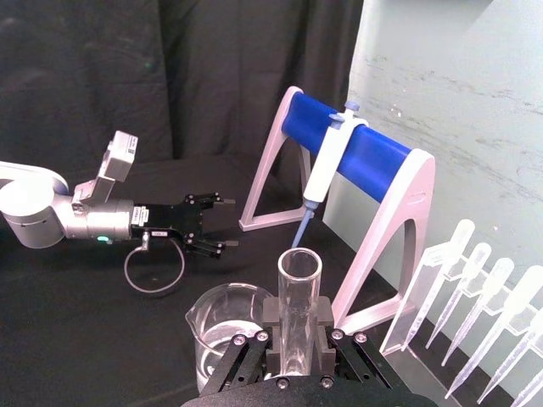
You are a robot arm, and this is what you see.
Checking: how far is pixel (75, 350) from my camera right now? Roughly is fine. -> approximately 414 millimeters
Is pixel (368, 277) less than 1200 millimeters out from the lens? Return a boolean. -> true
Kindly provide the distance between pixel (368, 277) and pixel (177, 39). Roughly is fine. -> approximately 647 millimeters
Work out which of pixel (37, 262) and pixel (177, 39) is closer to the camera. -> pixel (37, 262)
Measured from the camera, is pixel (58, 282) farther than pixel (433, 235)? Return a boolean. -> false
Let me know the depth of pixel (249, 82). Roughly is fine. -> approximately 857 millimeters
